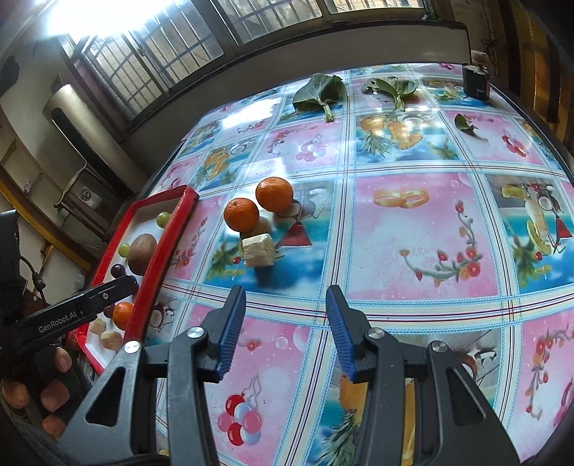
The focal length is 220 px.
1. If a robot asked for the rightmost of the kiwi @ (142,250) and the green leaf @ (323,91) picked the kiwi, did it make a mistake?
yes
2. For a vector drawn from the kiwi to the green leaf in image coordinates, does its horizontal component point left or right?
right
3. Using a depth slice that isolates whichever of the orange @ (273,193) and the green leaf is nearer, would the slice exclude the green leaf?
yes
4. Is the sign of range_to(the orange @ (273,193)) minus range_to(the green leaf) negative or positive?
negative
